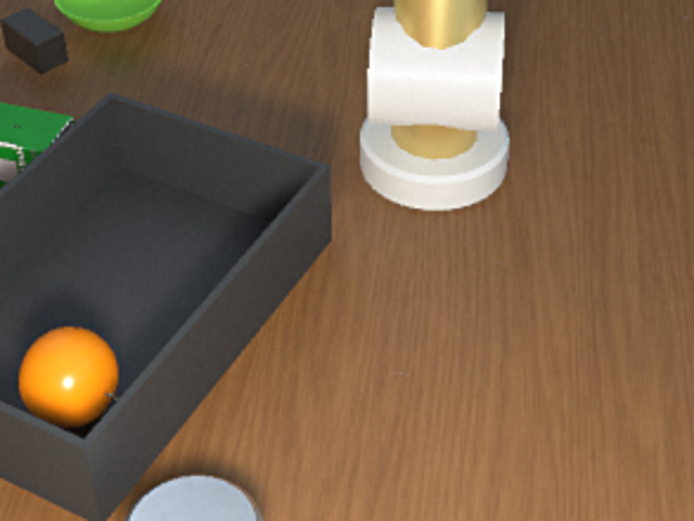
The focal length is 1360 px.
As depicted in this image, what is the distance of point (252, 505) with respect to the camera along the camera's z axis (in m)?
0.835

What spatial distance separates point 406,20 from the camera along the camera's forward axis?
1.013m

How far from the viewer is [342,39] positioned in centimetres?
126.1

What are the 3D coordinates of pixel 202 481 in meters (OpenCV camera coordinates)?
(-0.089, 0.135, 0.847)

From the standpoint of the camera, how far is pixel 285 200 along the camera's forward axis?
1046 mm

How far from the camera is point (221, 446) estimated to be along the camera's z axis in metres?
0.912

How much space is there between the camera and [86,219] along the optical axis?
1.074m

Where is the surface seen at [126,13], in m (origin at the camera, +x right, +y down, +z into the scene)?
(-0.211, -0.237, 1.289)

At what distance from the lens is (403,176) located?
1063mm

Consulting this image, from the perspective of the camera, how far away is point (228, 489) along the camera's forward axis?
84.3 centimetres

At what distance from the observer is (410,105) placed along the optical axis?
1028mm
